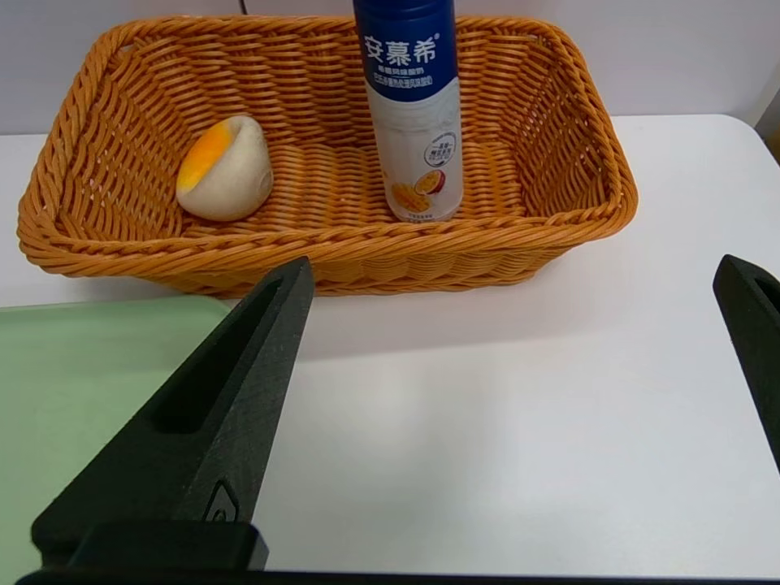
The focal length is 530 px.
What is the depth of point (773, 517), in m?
0.28
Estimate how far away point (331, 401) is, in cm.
30.0
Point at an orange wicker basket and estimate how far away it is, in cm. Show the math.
Location: (560, 219)
Endpoints: (38, 156), (625, 156)
Apparent span = 625 − 38 = 587 px
True span ≈ 30.1 cm
Distance from the camera = focal length × true span / apparent span = 530 × 30.1 / 587 = 27.2 cm
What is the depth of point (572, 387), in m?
0.32
